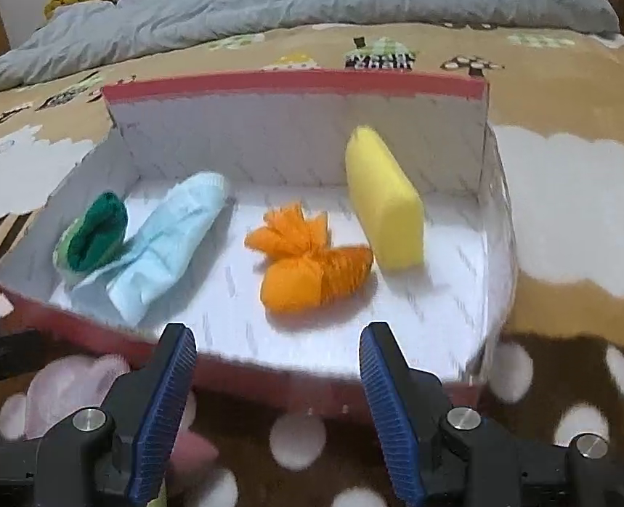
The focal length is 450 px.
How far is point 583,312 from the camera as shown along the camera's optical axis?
0.22m

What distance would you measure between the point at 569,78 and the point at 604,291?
415 millimetres

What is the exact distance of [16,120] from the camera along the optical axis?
0.68 metres

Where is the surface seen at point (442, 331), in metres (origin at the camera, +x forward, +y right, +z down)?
(0.217, 0.066, 0.040)

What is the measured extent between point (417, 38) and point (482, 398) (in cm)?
66.9

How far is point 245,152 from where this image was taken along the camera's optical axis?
12.31 inches

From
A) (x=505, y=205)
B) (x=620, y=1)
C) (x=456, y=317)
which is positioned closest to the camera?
(x=505, y=205)

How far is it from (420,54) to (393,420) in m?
0.64

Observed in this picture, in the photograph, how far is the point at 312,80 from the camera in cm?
25.3

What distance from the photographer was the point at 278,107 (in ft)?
0.90

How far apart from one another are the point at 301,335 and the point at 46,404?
0.13 metres

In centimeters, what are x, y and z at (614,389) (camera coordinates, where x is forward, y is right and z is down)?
(17.1, 14.5, 6.7)

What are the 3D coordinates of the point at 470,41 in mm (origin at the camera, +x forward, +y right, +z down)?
(663, 274, -350)

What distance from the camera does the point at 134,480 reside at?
0.214 ft

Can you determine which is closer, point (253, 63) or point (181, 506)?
point (181, 506)

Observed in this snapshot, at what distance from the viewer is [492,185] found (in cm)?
23.5

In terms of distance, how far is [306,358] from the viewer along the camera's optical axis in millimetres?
219

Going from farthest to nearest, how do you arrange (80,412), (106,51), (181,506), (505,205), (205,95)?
1. (106,51)
2. (205,95)
3. (505,205)
4. (181,506)
5. (80,412)

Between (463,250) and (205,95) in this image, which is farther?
(205,95)

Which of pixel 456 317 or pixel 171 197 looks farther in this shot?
pixel 171 197

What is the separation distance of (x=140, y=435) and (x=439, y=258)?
0.681ft

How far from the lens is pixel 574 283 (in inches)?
9.26

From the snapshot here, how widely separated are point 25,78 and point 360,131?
1.11 meters
